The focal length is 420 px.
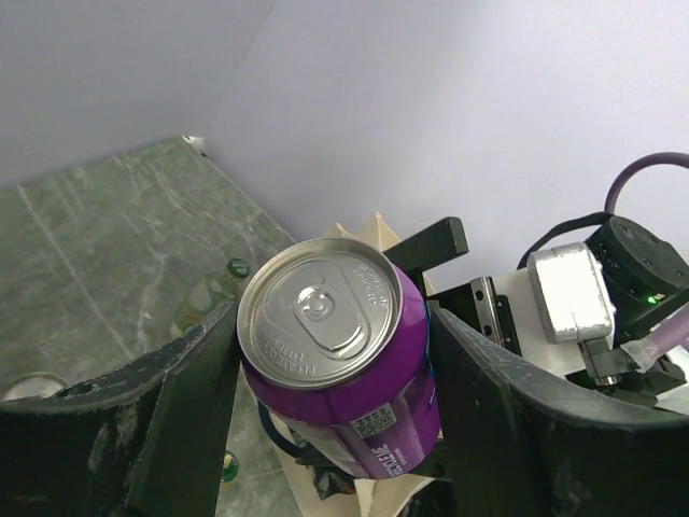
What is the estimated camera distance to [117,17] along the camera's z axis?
1.620ft

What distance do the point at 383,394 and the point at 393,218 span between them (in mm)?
696

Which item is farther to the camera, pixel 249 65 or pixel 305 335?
pixel 249 65

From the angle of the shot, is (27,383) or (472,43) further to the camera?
(472,43)

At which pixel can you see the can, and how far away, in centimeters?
[345, 366], 12.0 centimeters

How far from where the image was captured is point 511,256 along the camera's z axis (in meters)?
0.750

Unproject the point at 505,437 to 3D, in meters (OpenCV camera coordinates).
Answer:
(0.029, 0.032, 0.076)

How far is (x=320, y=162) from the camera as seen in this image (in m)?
0.809

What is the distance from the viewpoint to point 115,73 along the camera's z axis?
0.564 m

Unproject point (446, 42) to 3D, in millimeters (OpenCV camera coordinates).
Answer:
(157, -335, 641)

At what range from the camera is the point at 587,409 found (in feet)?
0.207

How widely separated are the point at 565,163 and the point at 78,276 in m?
0.721

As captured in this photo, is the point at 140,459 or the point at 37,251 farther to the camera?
the point at 37,251

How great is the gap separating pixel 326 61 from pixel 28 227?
51.7 cm

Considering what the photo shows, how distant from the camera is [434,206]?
76.3 cm

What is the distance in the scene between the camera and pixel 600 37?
22.30 inches

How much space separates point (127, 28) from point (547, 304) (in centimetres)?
57.6

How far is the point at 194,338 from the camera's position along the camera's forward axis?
106 millimetres
